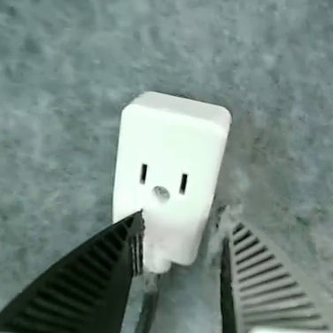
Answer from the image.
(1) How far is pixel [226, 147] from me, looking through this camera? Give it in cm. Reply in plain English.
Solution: Pixel [226, 147] has a depth from the camera of 12.6 centimetres.
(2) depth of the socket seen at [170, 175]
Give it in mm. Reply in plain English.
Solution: Seen from the camera, the socket seen at [170, 175] lies at a depth of 117 millimetres.
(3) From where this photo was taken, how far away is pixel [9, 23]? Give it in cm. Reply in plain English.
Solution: Measured from the camera, pixel [9, 23] is 12.3 centimetres away.
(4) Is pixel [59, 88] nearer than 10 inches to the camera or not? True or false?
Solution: True
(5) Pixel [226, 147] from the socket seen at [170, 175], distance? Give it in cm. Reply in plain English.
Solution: The distance of pixel [226, 147] from the socket seen at [170, 175] is about 2.2 centimetres.
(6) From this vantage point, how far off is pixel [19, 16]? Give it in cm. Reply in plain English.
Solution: The range from the camera to pixel [19, 16] is 12.2 centimetres.
